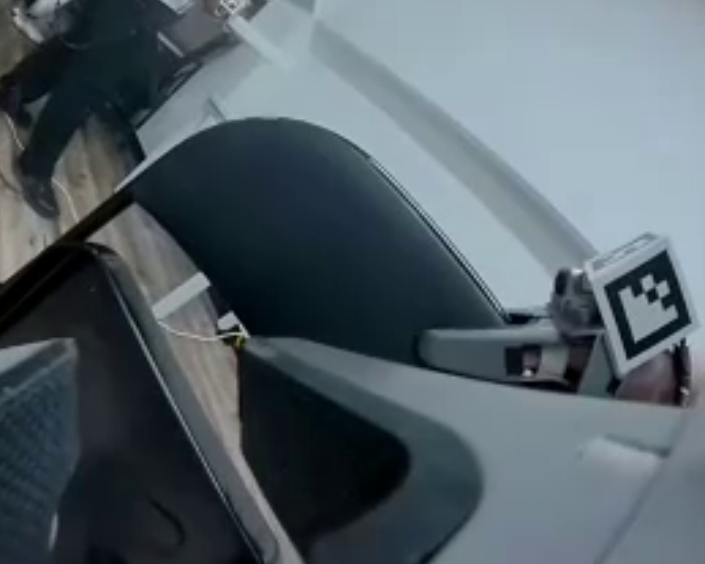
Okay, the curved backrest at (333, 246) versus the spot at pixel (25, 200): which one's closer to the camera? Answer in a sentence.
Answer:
Between the spot at pixel (25, 200) and the curved backrest at (333, 246), the nearer to the camera turns out to be the curved backrest at (333, 246).
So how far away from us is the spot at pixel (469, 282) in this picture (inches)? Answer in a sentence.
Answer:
From the lens, the spot at pixel (469, 282) is about 14.4 inches away.
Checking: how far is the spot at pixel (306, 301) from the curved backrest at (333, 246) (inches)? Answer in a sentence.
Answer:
The distance of the spot at pixel (306, 301) from the curved backrest at (333, 246) is about 2.0 inches.
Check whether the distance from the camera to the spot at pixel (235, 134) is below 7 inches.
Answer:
No
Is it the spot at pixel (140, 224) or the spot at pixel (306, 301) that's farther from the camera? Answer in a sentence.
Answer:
In this photo, of the spot at pixel (140, 224) and the spot at pixel (306, 301), the more distant one is the spot at pixel (140, 224).
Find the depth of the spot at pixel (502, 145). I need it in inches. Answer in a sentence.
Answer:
The depth of the spot at pixel (502, 145) is 73.7 inches.
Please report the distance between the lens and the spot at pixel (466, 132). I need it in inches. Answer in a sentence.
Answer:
The estimated depth of the spot at pixel (466, 132) from the camera is 75.7 inches.
